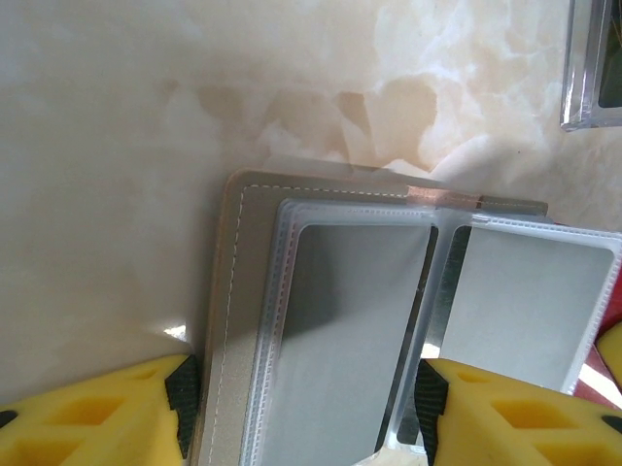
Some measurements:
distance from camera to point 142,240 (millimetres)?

79 mm

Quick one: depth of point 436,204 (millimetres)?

119 mm

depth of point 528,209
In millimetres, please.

169 mm

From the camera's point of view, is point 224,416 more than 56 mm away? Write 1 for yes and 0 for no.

1

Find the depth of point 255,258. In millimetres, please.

86 mm

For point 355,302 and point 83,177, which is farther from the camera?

Point 355,302

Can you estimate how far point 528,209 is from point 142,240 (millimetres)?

161 mm

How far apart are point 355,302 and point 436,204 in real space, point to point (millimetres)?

42 mm

